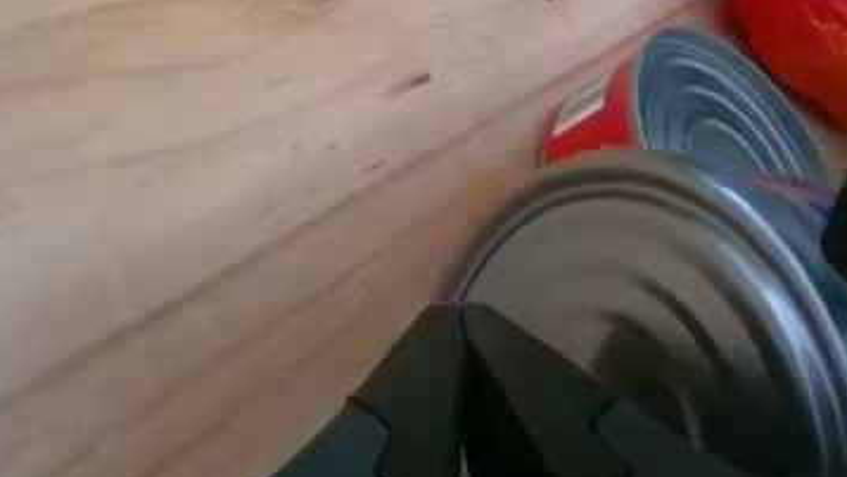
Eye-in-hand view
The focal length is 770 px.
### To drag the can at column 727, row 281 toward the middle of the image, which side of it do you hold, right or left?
left

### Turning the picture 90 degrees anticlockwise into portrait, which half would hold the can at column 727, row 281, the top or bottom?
top

